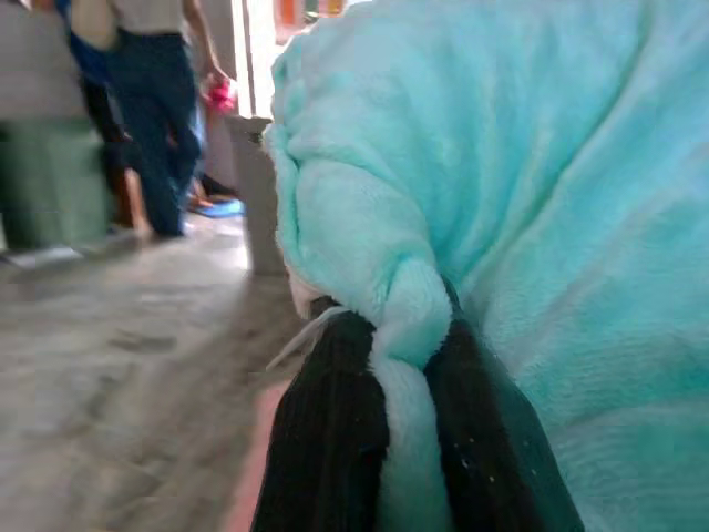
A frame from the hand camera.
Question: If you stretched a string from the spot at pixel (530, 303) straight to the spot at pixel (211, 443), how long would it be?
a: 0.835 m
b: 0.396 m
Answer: a

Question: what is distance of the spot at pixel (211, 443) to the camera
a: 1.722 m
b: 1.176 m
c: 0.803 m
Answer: c

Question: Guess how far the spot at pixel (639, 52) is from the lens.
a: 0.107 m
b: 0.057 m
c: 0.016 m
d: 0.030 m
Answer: a

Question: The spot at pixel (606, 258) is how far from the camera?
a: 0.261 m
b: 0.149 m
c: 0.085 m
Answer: c

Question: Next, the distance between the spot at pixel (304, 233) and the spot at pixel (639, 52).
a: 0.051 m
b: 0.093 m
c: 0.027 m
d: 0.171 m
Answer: b

